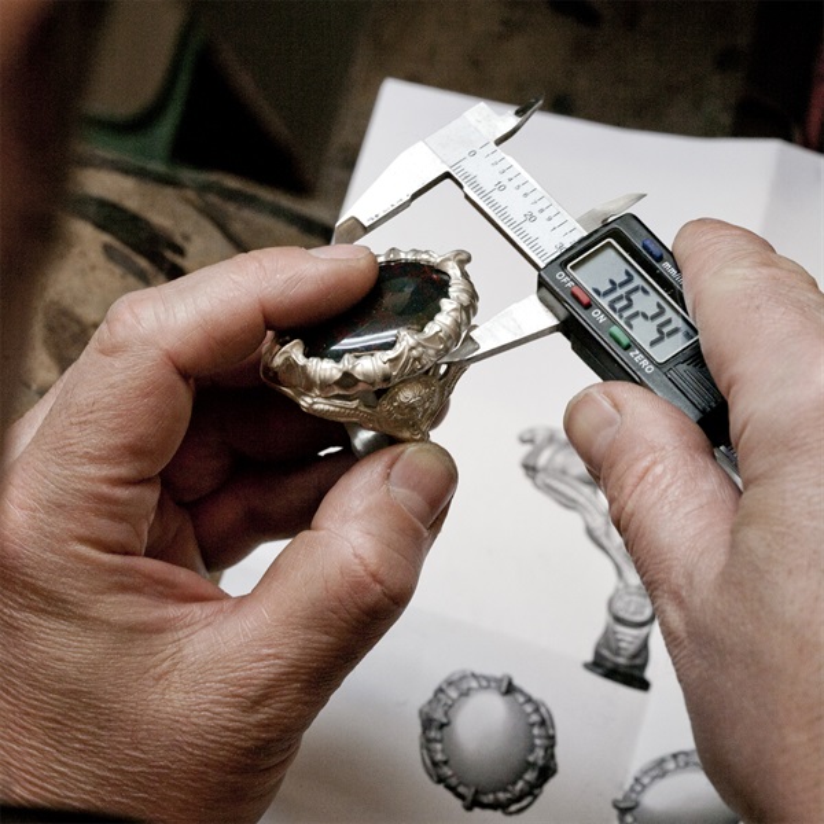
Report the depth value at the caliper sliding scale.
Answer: About 32.5 cm.
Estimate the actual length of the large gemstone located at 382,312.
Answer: 3.5 cm, roughly.
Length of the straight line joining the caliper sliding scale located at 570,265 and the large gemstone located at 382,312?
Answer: I'd say 4.4 cm.
